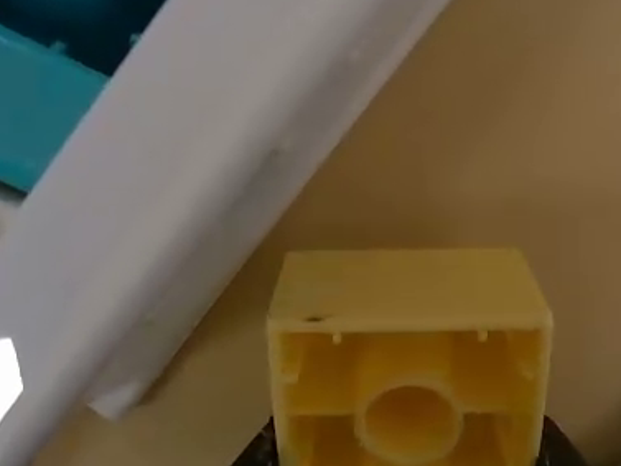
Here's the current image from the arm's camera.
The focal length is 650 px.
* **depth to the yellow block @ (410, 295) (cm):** 8.0
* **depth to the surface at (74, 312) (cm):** 7.0
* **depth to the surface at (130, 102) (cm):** 6.5
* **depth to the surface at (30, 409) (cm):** 7.3
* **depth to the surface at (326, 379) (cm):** 8.0
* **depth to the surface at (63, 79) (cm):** 7.7
